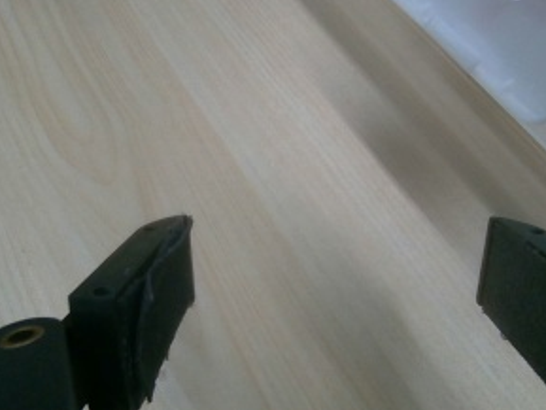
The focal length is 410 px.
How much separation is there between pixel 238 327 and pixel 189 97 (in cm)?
9.9

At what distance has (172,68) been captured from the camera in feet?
0.608

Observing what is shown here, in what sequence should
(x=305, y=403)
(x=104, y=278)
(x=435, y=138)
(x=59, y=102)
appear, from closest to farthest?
(x=104, y=278) < (x=305, y=403) < (x=435, y=138) < (x=59, y=102)

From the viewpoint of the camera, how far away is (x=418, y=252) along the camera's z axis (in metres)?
0.149

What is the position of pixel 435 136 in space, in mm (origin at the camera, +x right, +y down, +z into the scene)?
(66, -28, 163)

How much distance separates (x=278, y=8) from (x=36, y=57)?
0.371 feet

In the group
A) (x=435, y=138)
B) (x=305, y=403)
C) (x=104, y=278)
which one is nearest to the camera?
(x=104, y=278)

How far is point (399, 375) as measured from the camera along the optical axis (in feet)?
0.445

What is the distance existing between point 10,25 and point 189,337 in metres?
0.173

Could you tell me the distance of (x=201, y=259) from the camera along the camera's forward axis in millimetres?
155

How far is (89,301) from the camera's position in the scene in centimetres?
6.5

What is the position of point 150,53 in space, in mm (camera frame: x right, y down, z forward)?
(-55, -68, 189)

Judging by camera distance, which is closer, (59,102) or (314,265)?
(314,265)

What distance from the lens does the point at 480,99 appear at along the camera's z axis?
0.548 ft

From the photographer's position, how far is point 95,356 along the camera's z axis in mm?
67

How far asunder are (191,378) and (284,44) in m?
0.142

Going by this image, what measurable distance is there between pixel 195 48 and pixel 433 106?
4.24 inches

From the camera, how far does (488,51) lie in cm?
11.1

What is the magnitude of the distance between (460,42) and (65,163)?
15.3 centimetres

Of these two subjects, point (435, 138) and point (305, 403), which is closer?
point (305, 403)

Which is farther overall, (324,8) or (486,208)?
(324,8)

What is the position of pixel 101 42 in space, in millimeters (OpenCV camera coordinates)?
(-79, -75, 194)

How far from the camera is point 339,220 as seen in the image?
15.5 centimetres
